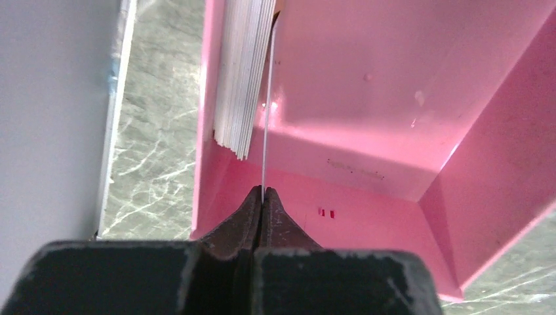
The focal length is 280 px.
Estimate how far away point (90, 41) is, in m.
0.181
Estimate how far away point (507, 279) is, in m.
0.251
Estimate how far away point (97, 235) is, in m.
0.282
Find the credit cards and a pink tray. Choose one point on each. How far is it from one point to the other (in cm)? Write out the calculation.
Credit cards: at (241, 73), depth ≈ 12.7 cm
Pink tray: at (367, 86), depth ≈ 16.5 cm
Offset in the image plane ≈ 6.9 cm
Depth offset = 16.5 - 12.7 = 3.8 cm
Distance = √(offset in the image plane² + depth offset²) = √(6.9² + 3.8²) = 7.9 cm
